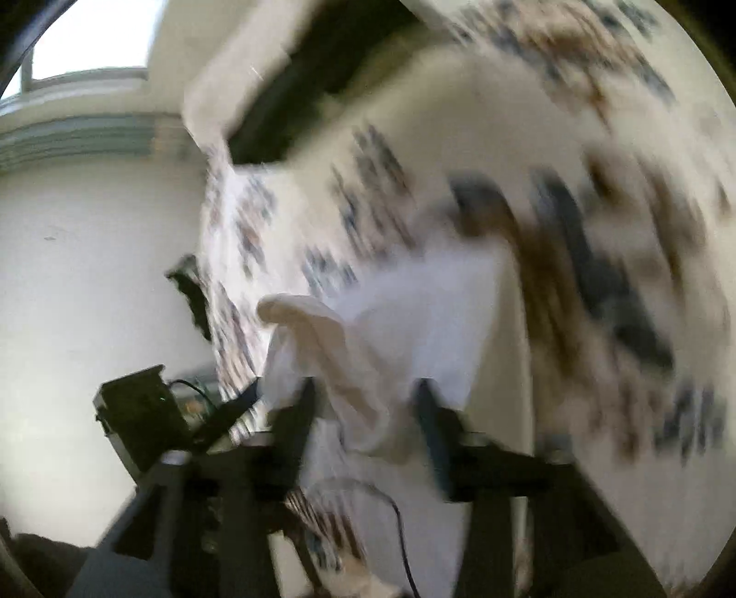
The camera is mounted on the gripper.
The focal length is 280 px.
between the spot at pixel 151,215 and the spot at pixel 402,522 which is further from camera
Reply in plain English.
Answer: Farther: the spot at pixel 151,215
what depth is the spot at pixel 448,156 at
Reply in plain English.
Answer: Approximately 213 mm.
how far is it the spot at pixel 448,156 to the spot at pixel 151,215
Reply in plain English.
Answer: Around 2147 mm.
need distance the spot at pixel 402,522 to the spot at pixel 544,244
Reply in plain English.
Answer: Around 318 mm, point to point.
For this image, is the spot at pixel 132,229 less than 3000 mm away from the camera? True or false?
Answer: True.
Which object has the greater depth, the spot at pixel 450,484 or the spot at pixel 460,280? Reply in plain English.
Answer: Probably the spot at pixel 460,280.
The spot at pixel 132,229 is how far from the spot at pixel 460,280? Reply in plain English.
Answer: Best guess: 2168 mm.
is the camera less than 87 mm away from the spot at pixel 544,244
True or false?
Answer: False.
